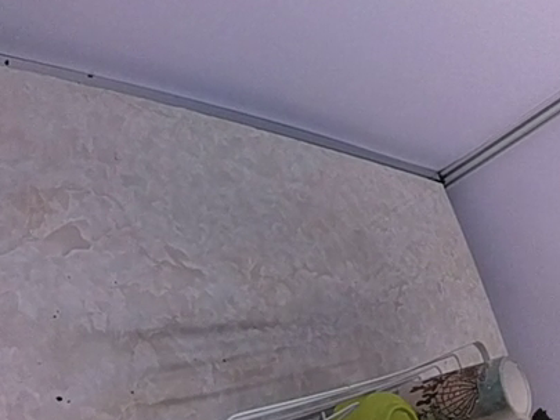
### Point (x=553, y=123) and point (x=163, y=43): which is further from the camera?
Point (x=553, y=123)

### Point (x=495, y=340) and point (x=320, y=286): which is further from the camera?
Point (x=495, y=340)

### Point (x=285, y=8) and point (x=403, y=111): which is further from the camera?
Point (x=403, y=111)

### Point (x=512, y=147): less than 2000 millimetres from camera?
Yes

